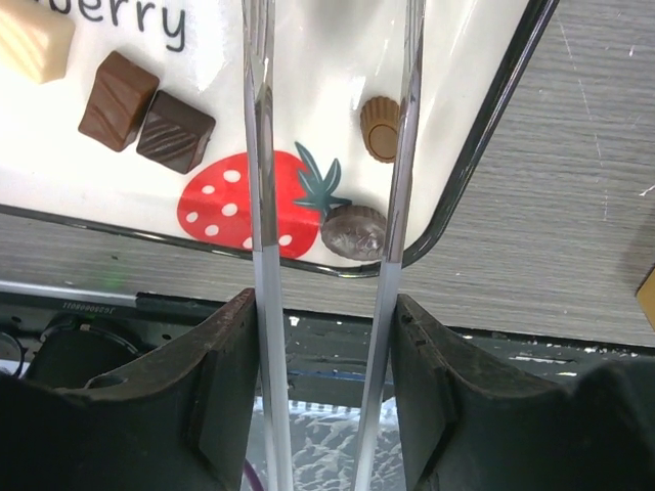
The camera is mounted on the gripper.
In 'from the camera, the round dark chocolate at x=353, y=227 is on the ___ of the cream block at x=28, y=33', which option is correct, right or left? Answer: right
If the items were numbered upward starting from the bottom of the picture, which of the cream block at x=28, y=33 or the round dark chocolate at x=353, y=227 gets the larger number? Answer: the cream block
If the gripper moved sideways into the cream block at x=28, y=33, which side of the gripper, left or right, would lead into the contact, as the camera sees it? Answer: left
